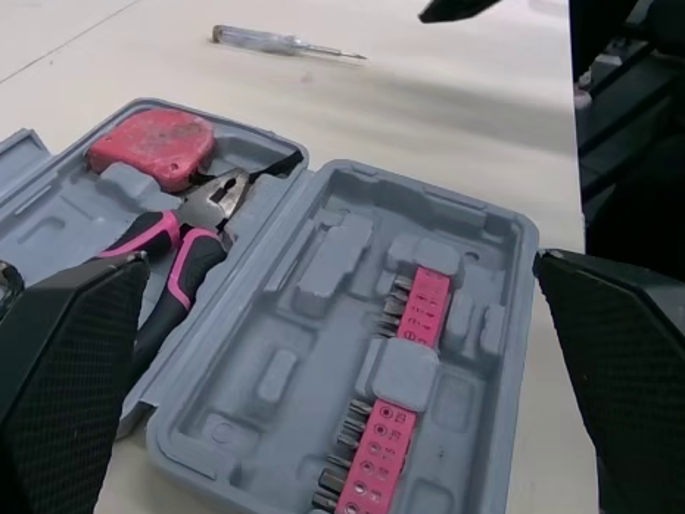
Which object lies further away from the lens, pixel (78, 27) or pixel (310, 508)?

pixel (78, 27)

Estimate how far from the lens pixel (161, 56) is. Give it in centimetres.

43.1 cm

Give me the range from the camera to pixel (472, 201). Give it in centimetres.

31.7 cm

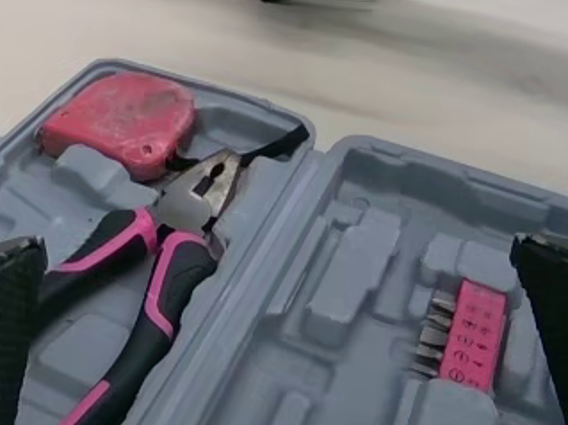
Which object lies further away from the lens, pixel (559, 381) or pixel (264, 237)?

pixel (264, 237)

Estimate how far from the lens pixel (113, 173) is. Give it in centimetres.

28.9 cm

Give me the range from the camera to pixel (4, 123). Give it in centimetres.

33.0 cm

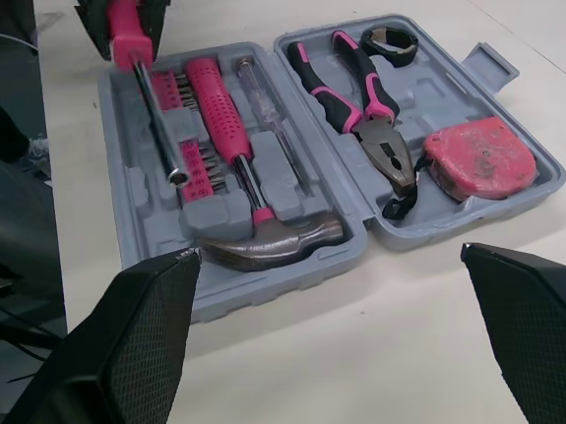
Which object lies further away from the lens, pixel (325, 36) or pixel (345, 166)?

pixel (325, 36)

Estimate how far from the lens pixel (467, 133) is. Give it in centimetres.

24.0 cm

Give me the range from the camera to pixel (364, 150). Give it in centimetres.

24.5 cm

